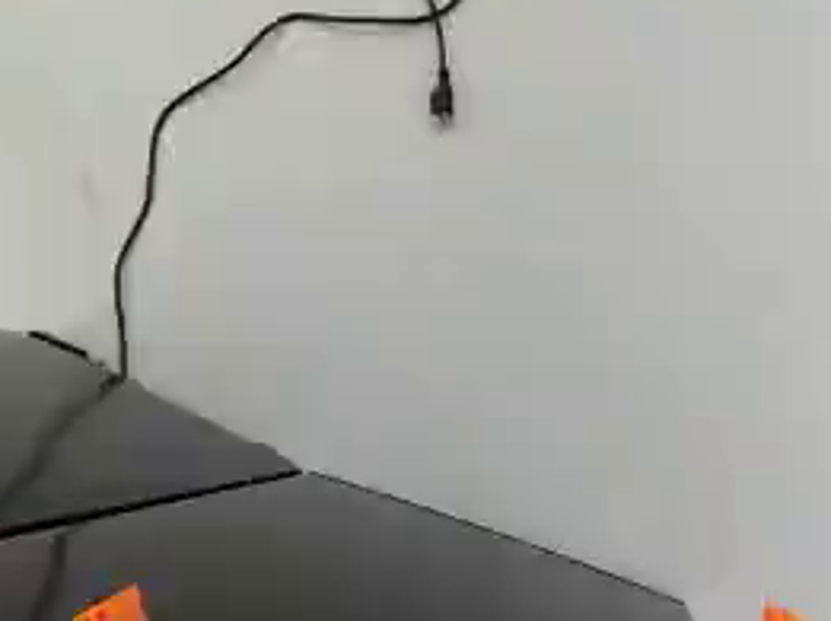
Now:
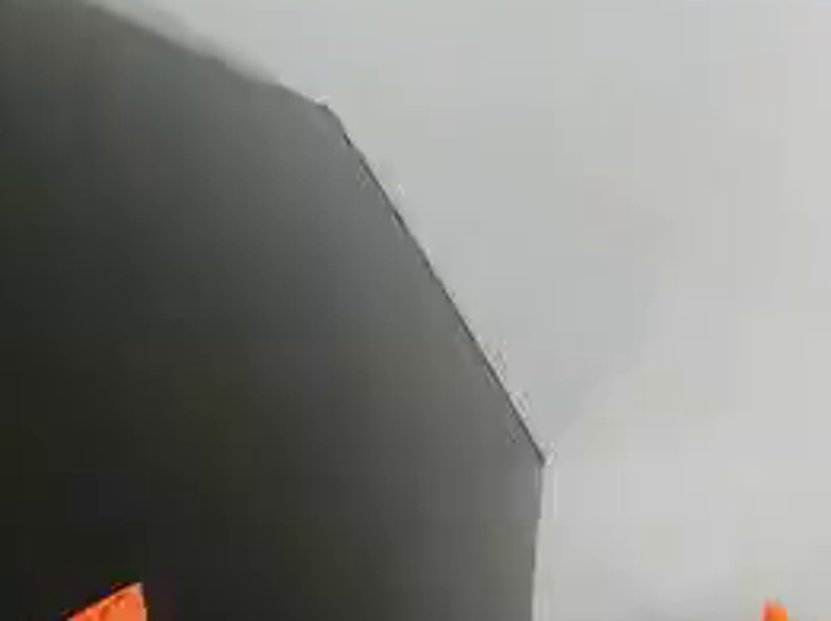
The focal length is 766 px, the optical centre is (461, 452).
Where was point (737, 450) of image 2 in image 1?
out of view
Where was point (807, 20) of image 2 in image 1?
[738, 385]
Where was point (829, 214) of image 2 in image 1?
[788, 546]
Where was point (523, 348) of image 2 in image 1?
out of view
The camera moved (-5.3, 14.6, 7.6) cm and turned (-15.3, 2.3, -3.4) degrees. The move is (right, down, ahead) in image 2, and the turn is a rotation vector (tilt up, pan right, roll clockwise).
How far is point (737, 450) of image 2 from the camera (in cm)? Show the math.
Same point in image 1: out of view, so can't triangulate
Depth by eye: about 89.1 cm
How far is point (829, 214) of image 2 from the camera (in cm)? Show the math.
Same point in image 1: (788, 546)
Lens distortion: small
Without the rotation = (788, 546) rotated by (15.3, -2.3, 3.4) degrees = (752, 359)
Shift in y = 359 - 214 = 145 px
Pixels from centre = 359 - 452 = -93 px
Depth = (focal length * move down - pixels from centre * move ahead) / shift = (766 * 14.6 - (-93) * 7.6) / 145 = (11183.6 - (-706.8)) / 145 = 11890.4 / 145 = 82.0 cm
